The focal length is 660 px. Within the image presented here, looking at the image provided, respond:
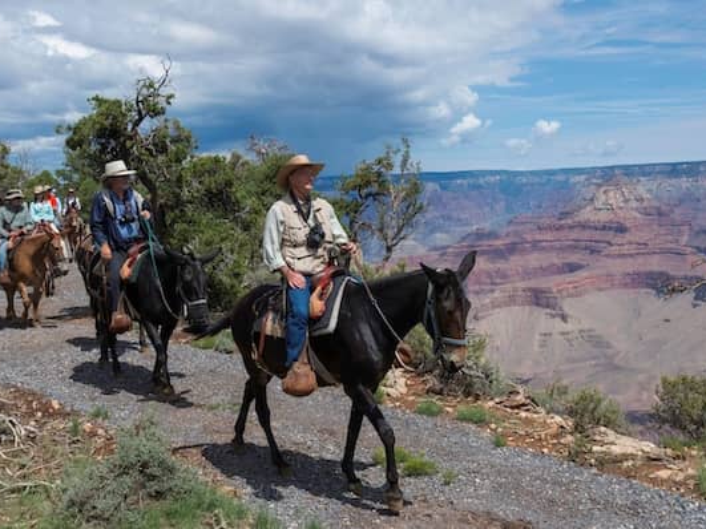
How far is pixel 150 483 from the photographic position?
6.18m

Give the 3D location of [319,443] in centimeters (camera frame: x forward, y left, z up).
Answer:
(867, 44, -235)

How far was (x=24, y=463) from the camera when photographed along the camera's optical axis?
22.3 feet

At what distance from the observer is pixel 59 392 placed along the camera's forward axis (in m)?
9.87

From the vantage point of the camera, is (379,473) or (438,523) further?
(379,473)

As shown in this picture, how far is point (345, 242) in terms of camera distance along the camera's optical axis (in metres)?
7.02

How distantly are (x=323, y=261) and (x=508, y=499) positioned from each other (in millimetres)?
3442

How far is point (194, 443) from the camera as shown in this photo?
8096 mm

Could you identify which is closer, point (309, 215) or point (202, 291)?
point (309, 215)

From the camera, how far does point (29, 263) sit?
14.1 metres

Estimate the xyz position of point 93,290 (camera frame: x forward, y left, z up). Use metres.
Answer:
(11.18, 4.38, -0.44)

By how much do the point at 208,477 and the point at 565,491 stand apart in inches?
166

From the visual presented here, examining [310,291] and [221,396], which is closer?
[310,291]

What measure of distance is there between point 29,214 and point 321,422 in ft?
30.1

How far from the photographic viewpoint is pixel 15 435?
732cm

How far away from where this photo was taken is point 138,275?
32.9ft

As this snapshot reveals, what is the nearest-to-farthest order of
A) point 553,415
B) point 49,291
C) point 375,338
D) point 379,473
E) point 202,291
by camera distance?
point 375,338
point 379,473
point 202,291
point 553,415
point 49,291

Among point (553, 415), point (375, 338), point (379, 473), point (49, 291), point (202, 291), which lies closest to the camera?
point (375, 338)

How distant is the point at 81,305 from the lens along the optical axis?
59.5 feet

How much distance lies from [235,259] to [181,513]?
11.2 meters

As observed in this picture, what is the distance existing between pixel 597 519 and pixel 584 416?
6.27 m

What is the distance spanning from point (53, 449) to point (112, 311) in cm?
305

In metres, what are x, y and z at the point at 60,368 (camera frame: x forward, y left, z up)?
(11.25, 4.97, -1.77)
